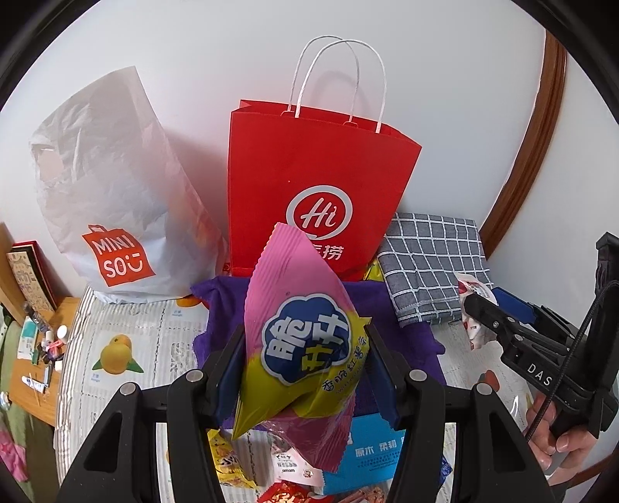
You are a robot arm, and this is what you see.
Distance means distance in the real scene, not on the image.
Next, the distance between pixel column 423, row 395 and pixel column 447, row 329. They're about 41.5 centimetres apart.
Next, the distance between pixel column 207, row 337 and pixel column 442, row 267. They're about 43.9 centimetres apart.
Next, the distance between pixel column 187, row 395 and pixel column 491, row 228. They're about 76.0 centimetres apart.
Need the farther of pixel column 277, row 131 and pixel column 187, row 395 from the camera. It's pixel column 277, row 131.
distance from camera to pixel column 442, row 267? Close to 42.8 centimetres.
Looking at this photo, is pixel column 491, row 228 or pixel column 447, row 329 farther from where the picture was taken? Pixel column 491, row 228, by depth.
Check which of pixel column 423, row 395 and pixel column 207, row 337 is farther from the camera. It's pixel column 207, row 337.
